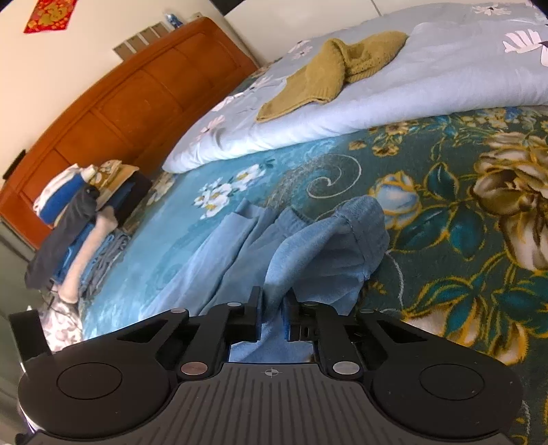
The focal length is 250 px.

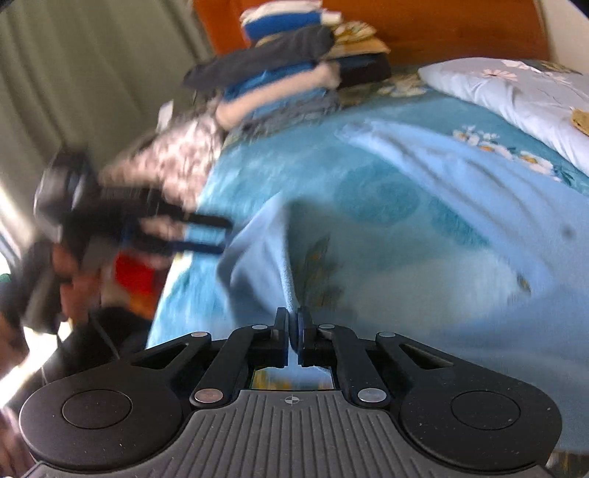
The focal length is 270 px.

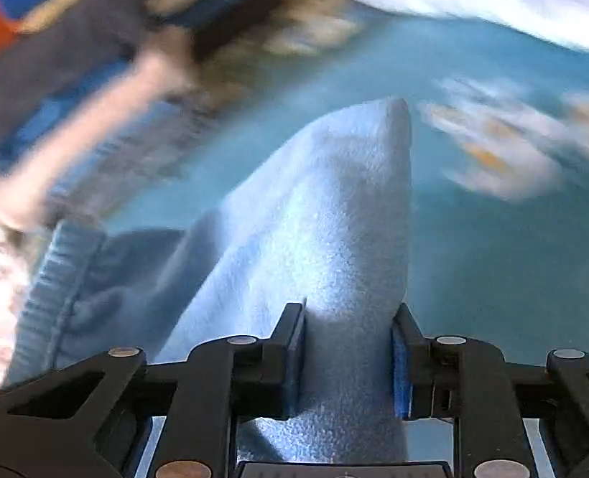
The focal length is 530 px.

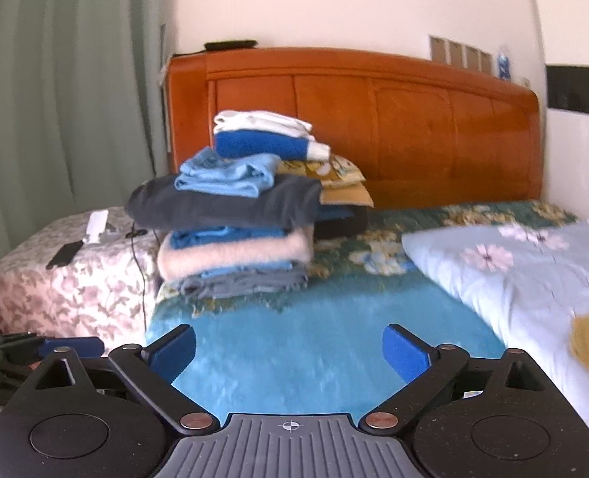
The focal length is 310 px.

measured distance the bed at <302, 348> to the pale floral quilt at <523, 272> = 529 millimeters
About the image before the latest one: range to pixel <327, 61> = 670 millimeters
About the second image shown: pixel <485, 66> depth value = 500 millimeters
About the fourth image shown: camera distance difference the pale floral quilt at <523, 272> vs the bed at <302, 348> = 82 millimeters
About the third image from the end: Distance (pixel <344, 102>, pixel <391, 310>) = 665 millimeters
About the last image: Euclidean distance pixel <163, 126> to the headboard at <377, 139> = 775 millimeters
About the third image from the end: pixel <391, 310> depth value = 216 millimeters
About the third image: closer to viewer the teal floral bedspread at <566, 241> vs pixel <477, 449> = pixel <477, 449>
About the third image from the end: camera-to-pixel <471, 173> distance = 309 millimeters
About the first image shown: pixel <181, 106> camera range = 1245 millimeters
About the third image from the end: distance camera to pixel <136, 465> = 32 millimeters
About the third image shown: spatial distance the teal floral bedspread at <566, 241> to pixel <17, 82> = 612 millimeters
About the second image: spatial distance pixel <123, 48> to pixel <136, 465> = 1484 millimeters
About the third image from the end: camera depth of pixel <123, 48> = 840 millimeters
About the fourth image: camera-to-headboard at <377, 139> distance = 1058 millimeters
